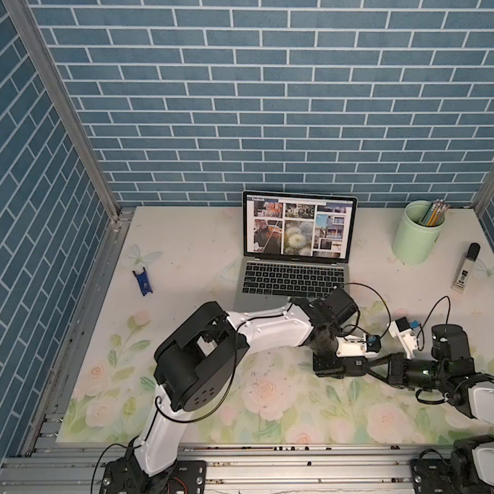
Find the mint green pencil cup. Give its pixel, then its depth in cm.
(414, 243), 105.5 cm
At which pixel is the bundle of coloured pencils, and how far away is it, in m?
(434, 215), 1.005 m
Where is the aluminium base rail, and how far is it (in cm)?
(262, 475), 76.8 cm
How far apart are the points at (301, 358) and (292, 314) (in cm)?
31.0
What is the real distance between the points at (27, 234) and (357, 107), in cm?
84.2
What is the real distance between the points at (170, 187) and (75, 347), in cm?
52.5
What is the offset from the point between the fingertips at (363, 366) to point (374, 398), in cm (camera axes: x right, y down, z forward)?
2.8, 7.6, 1.0
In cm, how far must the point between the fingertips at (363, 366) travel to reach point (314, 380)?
11.8
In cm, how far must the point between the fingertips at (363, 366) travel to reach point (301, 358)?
15.2
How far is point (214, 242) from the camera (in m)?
1.147
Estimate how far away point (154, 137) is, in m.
1.057
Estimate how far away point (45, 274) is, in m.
0.915
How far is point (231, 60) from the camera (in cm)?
90.0
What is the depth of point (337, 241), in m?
1.055
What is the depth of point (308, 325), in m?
0.654
